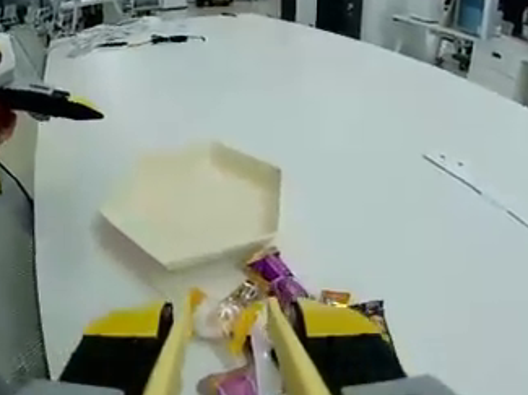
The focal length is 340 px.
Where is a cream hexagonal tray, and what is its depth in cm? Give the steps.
Position in the image: (194, 204)
Endpoints: (114, 224), (280, 182)
Size in pixels = √((280 − 114)² + (224 − 182)²) = 171 px
True size ≈ 20.5 cm
Depth = focal length × true size / size in pixels = 340 × 20.5 / 171 = 40.8 cm
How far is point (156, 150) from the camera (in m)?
0.54
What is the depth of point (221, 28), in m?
1.50
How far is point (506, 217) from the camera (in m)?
0.36
